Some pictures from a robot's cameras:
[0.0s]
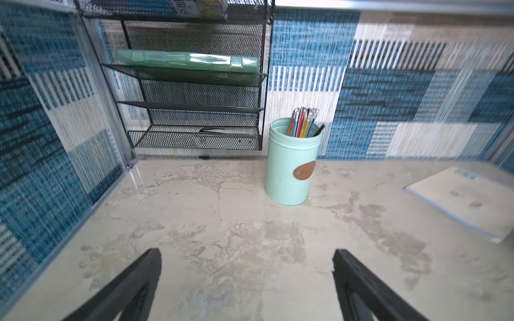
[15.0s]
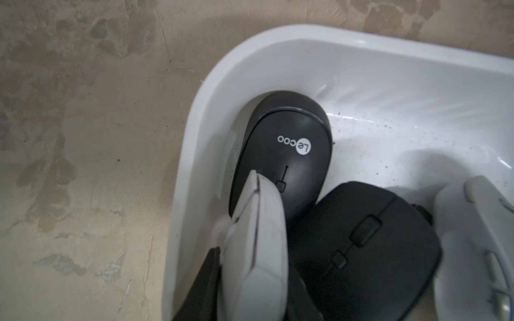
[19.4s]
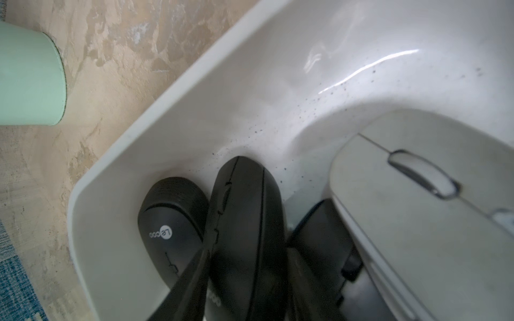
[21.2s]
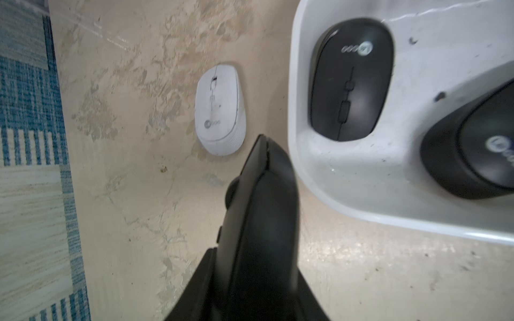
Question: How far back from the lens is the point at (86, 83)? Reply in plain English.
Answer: The point at (86, 83) is at a depth of 32 cm.

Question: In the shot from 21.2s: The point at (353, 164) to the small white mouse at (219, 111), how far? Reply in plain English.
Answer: The distance of the point at (353, 164) from the small white mouse at (219, 111) is about 14 cm.

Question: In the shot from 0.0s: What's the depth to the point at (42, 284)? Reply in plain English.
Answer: The camera depth at the point at (42, 284) is 26 cm.

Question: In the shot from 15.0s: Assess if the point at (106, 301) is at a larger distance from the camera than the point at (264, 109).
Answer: yep

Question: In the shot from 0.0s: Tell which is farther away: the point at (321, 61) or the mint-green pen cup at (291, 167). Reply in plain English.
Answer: In terms of distance to the camera, between the point at (321, 61) and the mint-green pen cup at (291, 167) the larger belongs to the point at (321, 61).

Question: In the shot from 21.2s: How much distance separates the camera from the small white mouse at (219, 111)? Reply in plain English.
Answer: From the lens, the small white mouse at (219, 111) is about 19 cm away.

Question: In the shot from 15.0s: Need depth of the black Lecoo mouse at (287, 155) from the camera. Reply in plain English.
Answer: The black Lecoo mouse at (287, 155) sits 10 cm from the camera.

